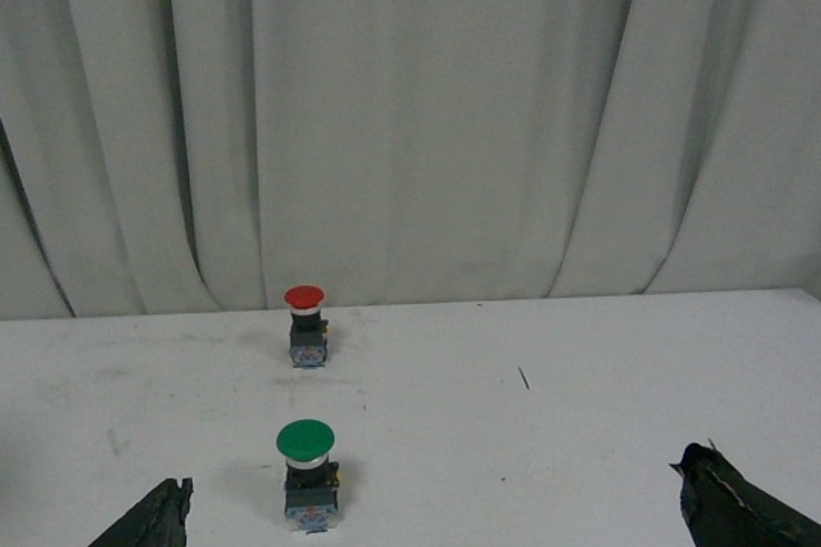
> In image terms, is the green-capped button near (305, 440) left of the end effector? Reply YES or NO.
YES.
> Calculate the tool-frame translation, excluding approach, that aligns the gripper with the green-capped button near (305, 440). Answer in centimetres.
4.7 centimetres to the left; 18.9 centimetres down.
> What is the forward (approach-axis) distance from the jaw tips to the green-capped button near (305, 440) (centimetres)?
Approx. 24.4 centimetres.
